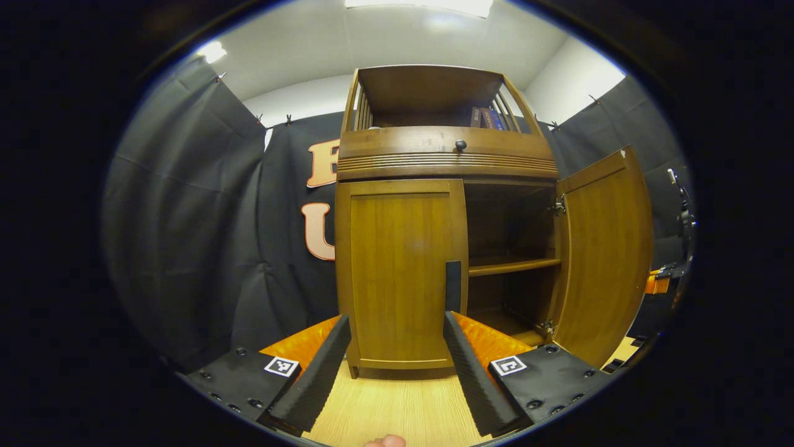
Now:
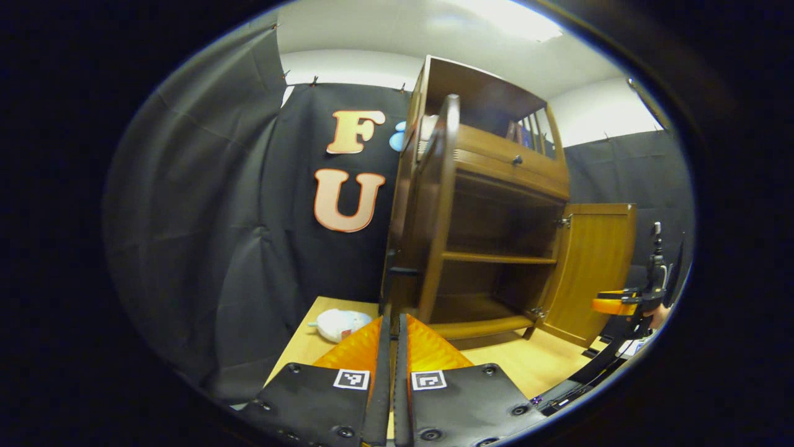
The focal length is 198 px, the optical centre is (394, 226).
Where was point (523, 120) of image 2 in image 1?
[492, 103]
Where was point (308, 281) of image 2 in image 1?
[316, 310]
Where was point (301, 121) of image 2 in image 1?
[283, 161]
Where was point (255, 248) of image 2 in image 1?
[260, 281]
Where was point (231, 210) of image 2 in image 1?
[232, 250]
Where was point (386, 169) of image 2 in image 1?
hidden
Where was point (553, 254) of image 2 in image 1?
[556, 251]
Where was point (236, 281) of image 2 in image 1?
[245, 311]
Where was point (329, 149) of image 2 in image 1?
[308, 184]
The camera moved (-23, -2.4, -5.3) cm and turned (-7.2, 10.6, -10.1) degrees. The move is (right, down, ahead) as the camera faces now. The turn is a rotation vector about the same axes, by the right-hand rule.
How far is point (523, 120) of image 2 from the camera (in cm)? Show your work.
Match in image 1: (492, 103)
Lens distortion: too large to triangulate
Depth by eye ≈ 75.1 cm
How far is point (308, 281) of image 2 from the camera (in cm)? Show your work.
Match in image 1: (316, 310)
Lens distortion: too large to triangulate
Depth by eye ≈ 95.8 cm
